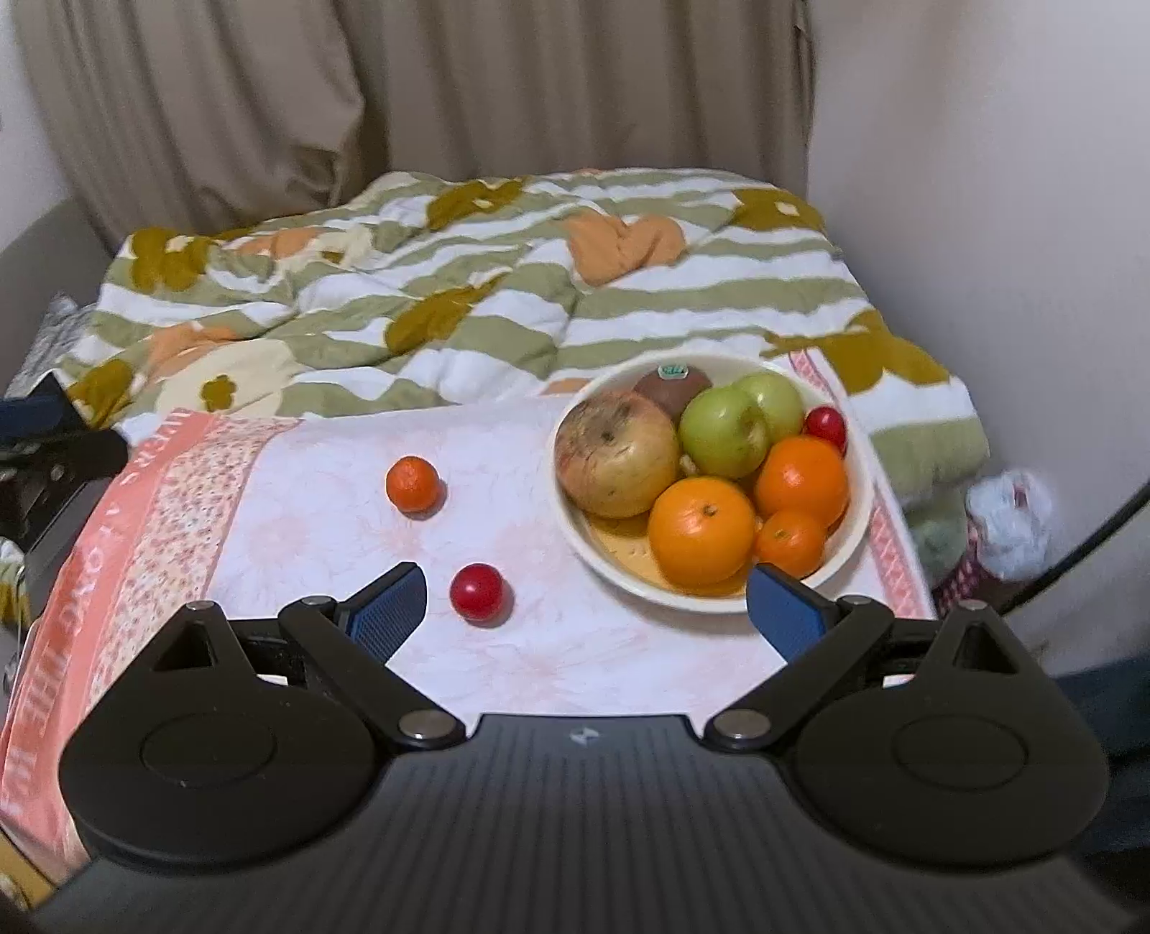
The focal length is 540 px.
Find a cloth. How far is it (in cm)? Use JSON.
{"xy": [287, 532], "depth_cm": 33.9}
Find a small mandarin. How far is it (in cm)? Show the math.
Pixel: (412, 484)
Endpoints: (393, 465), (433, 505)
Apparent span = √((433 − 393)² + (505 − 465)²) = 57 px
Actual span ≈ 3.7 cm
Depth = focal length × actual span / apparent span = 540 × 3.7 / 57 = 35.1 cm
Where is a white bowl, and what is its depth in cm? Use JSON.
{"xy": [859, 517], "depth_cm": 27.3}
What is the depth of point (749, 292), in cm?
78.1
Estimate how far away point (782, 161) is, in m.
1.191
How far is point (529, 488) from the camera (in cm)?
35.0
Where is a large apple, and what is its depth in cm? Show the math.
Pixel: (618, 454)
Endpoints: (572, 501), (660, 404)
Apparent span = √((660 − 572)² + (501 − 404)²) = 131 px
Actual span ≈ 7.3 cm
Depth = focal length × actual span / apparent span = 540 × 7.3 / 131 = 30.1 cm
